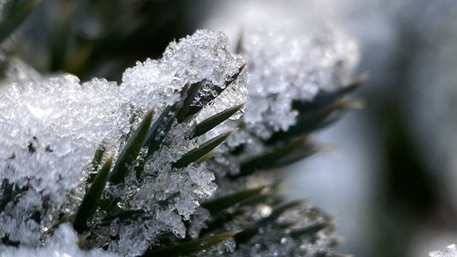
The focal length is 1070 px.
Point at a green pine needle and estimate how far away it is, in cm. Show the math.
Location: (92, 198)
Edge pixels: (77, 230), (111, 156)
Apparent size = sqrt((111 - 77)^2 + (230 - 156)^2) = 81 px
Physical size: about 1.2 cm
Depth = focal length * physical size / apparent size = 1070 * 1.2 / 81 = 15.9 cm
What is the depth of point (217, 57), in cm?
16.8
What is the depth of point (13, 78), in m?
0.217
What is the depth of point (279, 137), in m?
0.209
